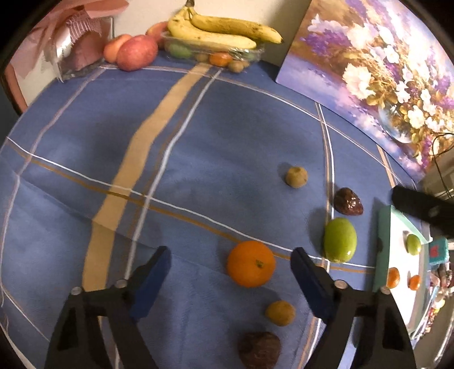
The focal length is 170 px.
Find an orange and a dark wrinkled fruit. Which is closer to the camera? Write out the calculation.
Orange: at (251, 263), depth ≈ 12.0 cm
Dark wrinkled fruit: at (347, 203), depth ≈ 17.4 cm
Comparison: 12.0 < 17.4
Answer: orange
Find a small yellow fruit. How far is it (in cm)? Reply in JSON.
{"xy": [281, 313], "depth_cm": 11.9}
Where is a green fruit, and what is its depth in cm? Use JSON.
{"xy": [339, 242], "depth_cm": 14.4}
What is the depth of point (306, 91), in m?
0.266
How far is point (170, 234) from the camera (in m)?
0.140
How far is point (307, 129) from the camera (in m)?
0.228
